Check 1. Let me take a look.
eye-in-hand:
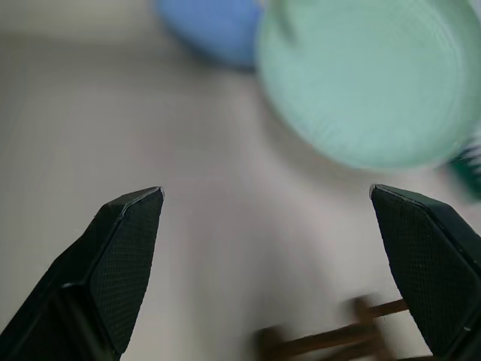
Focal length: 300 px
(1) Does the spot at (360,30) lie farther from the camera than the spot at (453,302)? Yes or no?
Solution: yes
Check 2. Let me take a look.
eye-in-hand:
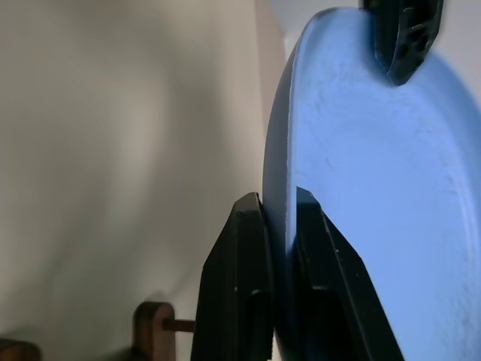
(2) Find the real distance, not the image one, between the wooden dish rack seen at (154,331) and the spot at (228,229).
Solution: 157 millimetres
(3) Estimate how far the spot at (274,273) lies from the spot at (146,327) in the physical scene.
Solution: 162 millimetres
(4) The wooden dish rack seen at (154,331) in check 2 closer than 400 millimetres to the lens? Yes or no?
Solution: yes
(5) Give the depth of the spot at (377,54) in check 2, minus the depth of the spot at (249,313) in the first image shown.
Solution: -54 millimetres
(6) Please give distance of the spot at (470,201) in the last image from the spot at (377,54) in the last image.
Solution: 111 millimetres
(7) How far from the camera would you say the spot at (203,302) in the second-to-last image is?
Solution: 190 millimetres
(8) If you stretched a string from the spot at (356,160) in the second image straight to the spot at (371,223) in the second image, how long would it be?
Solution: 30 millimetres
